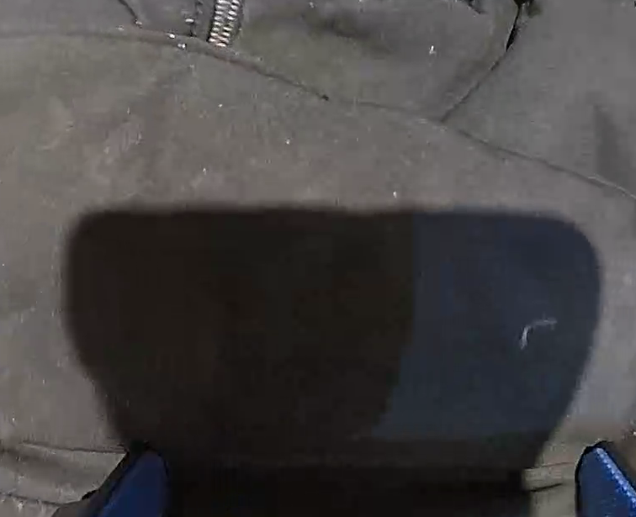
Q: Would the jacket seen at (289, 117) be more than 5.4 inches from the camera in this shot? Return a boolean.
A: False
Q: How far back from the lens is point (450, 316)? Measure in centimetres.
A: Estimated at 9.6 centimetres.
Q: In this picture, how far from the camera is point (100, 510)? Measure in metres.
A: That's 0.079 metres.
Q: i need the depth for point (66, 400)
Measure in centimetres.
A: About 10.3 centimetres.
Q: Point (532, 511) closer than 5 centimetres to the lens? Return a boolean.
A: False
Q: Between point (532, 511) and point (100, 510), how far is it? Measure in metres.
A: Somewhere around 0.087 metres.
